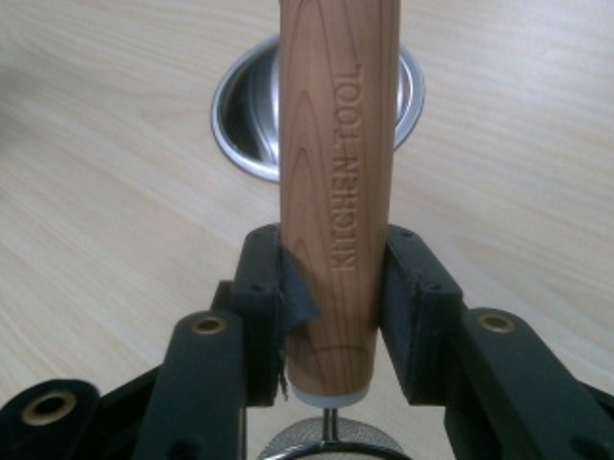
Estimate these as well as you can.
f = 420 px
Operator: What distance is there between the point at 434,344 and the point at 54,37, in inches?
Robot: 17.7 inches
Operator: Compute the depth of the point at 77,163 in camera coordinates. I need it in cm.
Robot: 30.5 centimeters
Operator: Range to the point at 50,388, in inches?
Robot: 2.3 inches
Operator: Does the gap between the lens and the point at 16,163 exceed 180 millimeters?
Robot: yep
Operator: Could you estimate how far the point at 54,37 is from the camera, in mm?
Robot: 382 millimeters
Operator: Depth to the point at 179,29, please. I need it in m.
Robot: 0.354 meters
